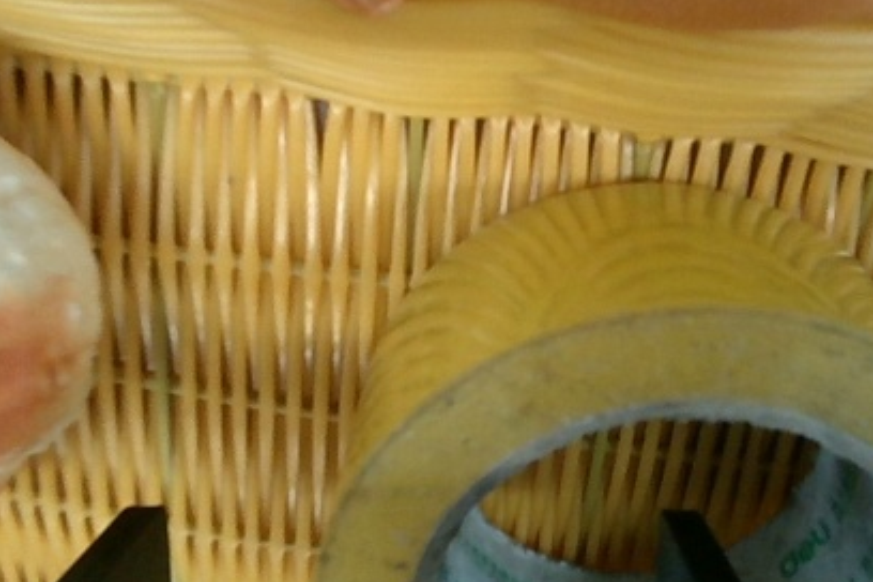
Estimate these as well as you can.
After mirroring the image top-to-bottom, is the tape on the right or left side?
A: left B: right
B
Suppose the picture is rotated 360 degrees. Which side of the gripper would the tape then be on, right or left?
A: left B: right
B
